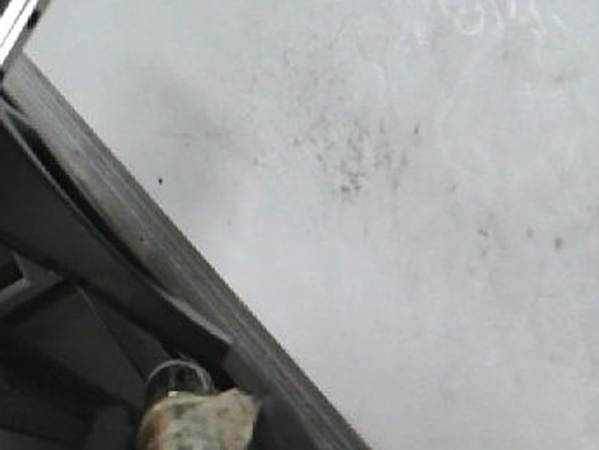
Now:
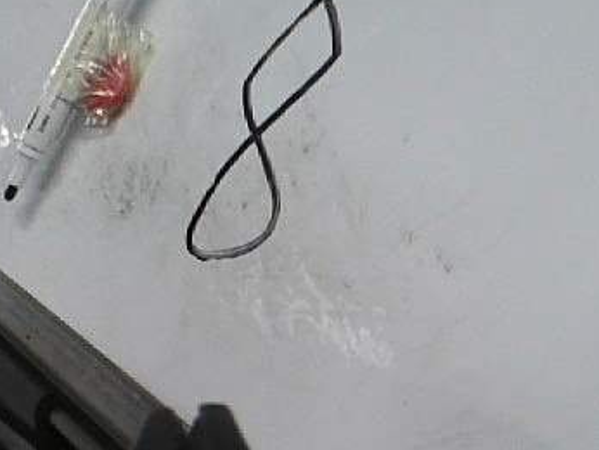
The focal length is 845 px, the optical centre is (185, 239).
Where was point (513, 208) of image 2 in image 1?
out of view
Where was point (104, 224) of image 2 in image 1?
[316, 199]
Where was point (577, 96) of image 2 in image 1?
out of view
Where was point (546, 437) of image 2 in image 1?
out of view
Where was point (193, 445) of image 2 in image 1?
on the gripper
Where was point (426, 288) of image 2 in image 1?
out of view
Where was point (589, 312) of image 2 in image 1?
out of view
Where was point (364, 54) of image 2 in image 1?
out of view
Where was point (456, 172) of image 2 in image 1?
out of view
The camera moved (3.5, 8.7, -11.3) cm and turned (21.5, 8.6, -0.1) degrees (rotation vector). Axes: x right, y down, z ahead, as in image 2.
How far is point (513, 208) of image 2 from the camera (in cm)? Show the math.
Same point in image 1: out of view, so can't triangulate
Depth ≈ 24.1 cm
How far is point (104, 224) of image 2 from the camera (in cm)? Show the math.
Same point in image 1: (316, 199)
Lens distortion: small
Without the rotation = (316, 199) rotated by (-21.5, -8.6, 0.1) degrees = (190, 526)
Shift in y = 526 - 224 = 302 px
Pixels from centre = 526 - 239 = 287 px
Depth = (focal length · move down - pixels from centre · move ahead) / shift = (845 · 8.7 - 287 · (-11.3)) / 302 = (7351.5 - (-3243.1)) / 302 = 10594.6 / 302 = 35.1 cm
